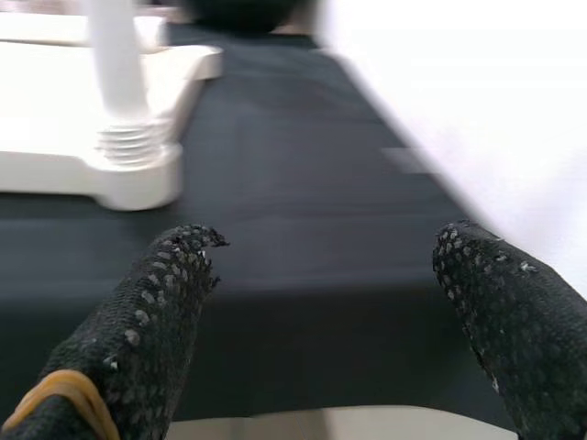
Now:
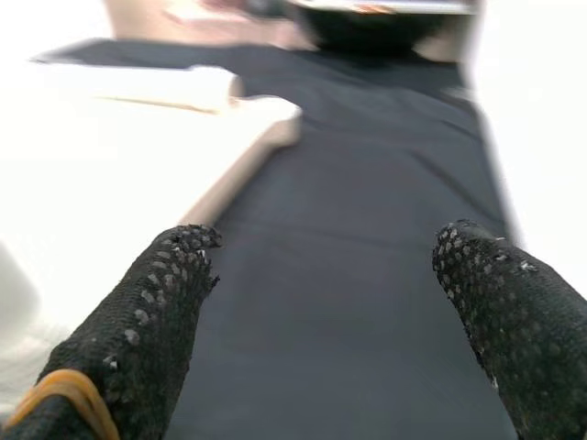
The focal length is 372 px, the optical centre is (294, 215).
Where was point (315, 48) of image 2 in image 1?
[193, 22]
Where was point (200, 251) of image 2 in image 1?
on the gripper
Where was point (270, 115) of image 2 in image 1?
[200, 52]
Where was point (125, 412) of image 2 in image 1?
on the gripper
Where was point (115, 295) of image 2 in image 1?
on the gripper
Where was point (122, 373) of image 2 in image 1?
on the gripper
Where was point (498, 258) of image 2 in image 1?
on the gripper
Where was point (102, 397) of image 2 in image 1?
on the gripper
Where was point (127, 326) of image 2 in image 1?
on the gripper
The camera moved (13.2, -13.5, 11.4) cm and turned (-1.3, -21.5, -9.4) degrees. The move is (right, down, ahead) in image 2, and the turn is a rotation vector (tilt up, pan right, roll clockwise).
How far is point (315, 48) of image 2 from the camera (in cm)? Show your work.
Same point in image 1: (193, 22)
Lens distortion: small
Without the rotation = (193, 22) rotated by (1.3, 21.5, 9.4) degrees = (368, 12)
Disparity in x = 368 - 315 = 53 px
Pixels from centre = 368 - 294 = 74 px
Depth = (focal length × move right - pixels from centre × move ahead) / disparity = (372 × 13.2 - 74 × 11.4) / 53 = (4910.4 - 843.6) / 53 = 4066.8 / 53 = 76.7 cm
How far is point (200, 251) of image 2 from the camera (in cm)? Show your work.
Same point in image 1: it moves with the camera, so can't triangulate
Estimated depth ≈ 9.0 cm
